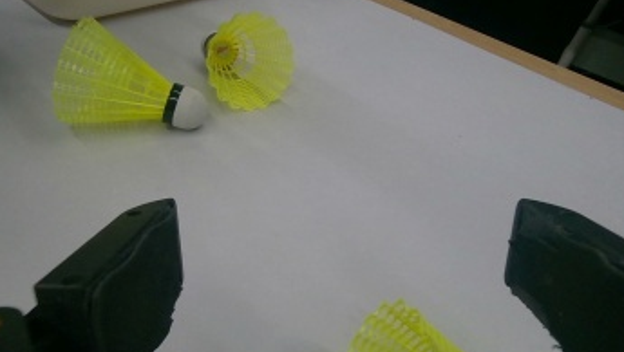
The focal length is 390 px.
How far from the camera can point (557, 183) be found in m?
0.27

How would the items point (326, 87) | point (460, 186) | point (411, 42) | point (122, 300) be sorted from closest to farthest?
1. point (122, 300)
2. point (460, 186)
3. point (326, 87)
4. point (411, 42)

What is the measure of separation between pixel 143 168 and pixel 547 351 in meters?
0.23

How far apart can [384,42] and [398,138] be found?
158 mm

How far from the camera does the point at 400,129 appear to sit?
291mm

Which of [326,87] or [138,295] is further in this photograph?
[326,87]

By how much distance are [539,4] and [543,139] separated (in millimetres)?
1444

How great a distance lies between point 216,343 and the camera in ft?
0.52

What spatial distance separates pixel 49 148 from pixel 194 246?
114mm

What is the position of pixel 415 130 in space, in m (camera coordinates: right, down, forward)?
(0.076, -0.033, 0.291)

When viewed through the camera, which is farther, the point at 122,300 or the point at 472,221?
the point at 472,221

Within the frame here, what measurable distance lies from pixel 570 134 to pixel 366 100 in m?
0.17

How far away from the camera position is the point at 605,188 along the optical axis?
271 mm

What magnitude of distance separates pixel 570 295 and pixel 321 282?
0.409 ft

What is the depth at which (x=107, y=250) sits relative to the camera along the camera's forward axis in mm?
69

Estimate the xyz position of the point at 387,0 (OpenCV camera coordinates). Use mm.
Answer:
(102, -236, 538)

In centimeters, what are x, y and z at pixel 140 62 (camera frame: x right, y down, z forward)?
(-10.4, -6.9, 23.9)

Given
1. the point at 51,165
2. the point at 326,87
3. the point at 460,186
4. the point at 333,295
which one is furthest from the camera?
the point at 326,87

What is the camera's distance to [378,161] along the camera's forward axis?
260 millimetres

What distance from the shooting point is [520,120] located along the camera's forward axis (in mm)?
324

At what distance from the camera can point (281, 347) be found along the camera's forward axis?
162 millimetres

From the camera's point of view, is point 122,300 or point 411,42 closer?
point 122,300

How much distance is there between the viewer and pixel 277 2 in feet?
1.44
